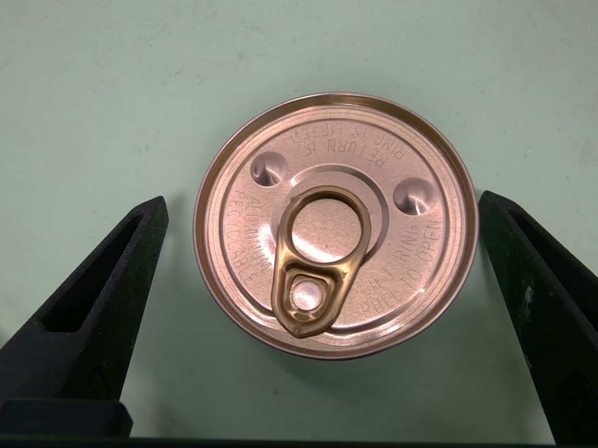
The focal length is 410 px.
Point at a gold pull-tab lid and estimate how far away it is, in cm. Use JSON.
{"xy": [321, 280], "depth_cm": 9.3}
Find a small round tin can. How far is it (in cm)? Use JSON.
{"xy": [335, 219], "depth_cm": 9.7}
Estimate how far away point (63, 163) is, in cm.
15.7
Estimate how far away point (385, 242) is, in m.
0.094
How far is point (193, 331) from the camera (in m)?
0.129
